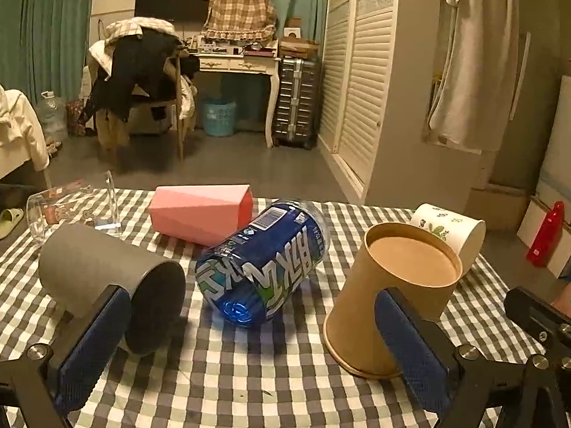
Question: Which side of the photo, bottom or top, should a crop start from so that the wardrobe @ (365, 65) disappears before the brown paper cup @ (364, 313)?
Answer: top

Question: Which direction, left or right, should a viewer glance to move from the white leaf-print cup @ (453, 228) over to the brown paper cup @ (364, 313) in this picture?
Answer: left

Question: Which arrow key, left or right, moves a cursor on this image from the white leaf-print cup @ (453, 228) toward the blue can-like cup @ (263, 260)?
Answer: left

Question: Which way would a fan aimed from the blue can-like cup @ (263, 260) at the brown paper cup @ (364, 313) push the air, right or left as seen by the camera?
Answer: right

